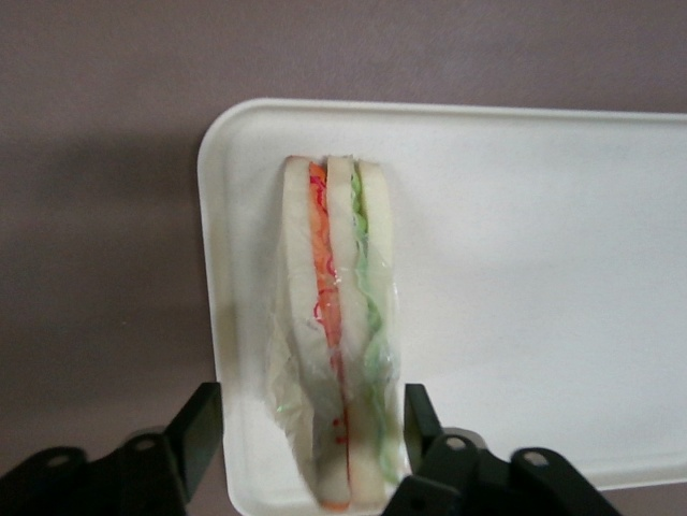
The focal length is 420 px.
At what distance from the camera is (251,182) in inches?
8.31

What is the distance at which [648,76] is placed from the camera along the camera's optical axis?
22.4cm

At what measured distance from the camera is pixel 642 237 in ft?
0.841

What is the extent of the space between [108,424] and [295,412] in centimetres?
15.4

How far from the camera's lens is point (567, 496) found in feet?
0.293

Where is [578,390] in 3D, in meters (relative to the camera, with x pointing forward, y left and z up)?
(0.290, -0.162, -0.089)

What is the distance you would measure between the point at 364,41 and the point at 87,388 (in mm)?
241

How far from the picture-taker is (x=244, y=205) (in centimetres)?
21.4

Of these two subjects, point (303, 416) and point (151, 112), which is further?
point (151, 112)

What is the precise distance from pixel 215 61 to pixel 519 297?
0.700 ft

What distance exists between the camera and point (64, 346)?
227 millimetres

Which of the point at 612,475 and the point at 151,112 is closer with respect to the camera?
the point at 151,112

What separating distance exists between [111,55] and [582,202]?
0.257 meters

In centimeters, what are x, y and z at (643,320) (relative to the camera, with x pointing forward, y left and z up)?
(27.8, -20.0, -3.9)

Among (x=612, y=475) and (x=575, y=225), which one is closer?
(x=575, y=225)

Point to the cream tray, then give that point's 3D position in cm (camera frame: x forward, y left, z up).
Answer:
(515,270), at (25.1, -10.2, -0.4)

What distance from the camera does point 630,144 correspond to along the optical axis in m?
0.235

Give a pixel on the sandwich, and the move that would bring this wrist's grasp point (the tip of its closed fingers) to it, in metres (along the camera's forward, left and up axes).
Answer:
[338, 324], offset (-0.005, -0.009, 0.029)

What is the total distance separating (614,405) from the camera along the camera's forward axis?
0.300 meters
